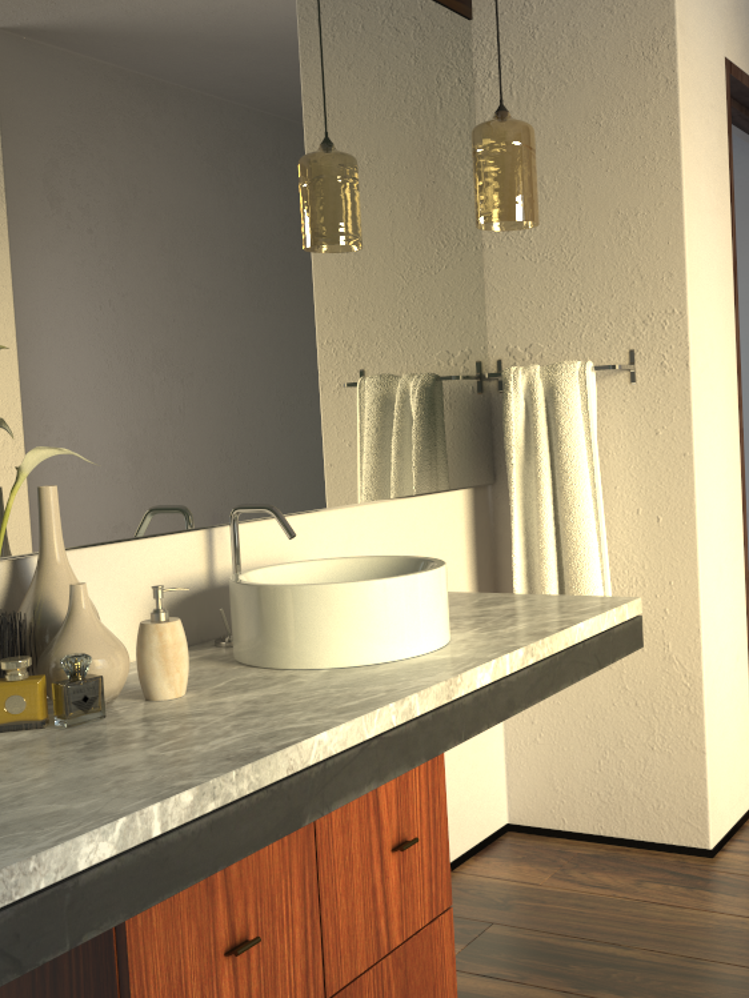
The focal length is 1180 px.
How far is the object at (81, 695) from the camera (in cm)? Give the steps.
Edge pixels: (78, 653), (78, 721)
Actual size ≈ 8.8 cm
Size in pixels = 721 − 653 = 68 px
Distance = focal length × actual size ÷ size in pixels = 1180 × 8.8 ÷ 68 = 152.7 cm
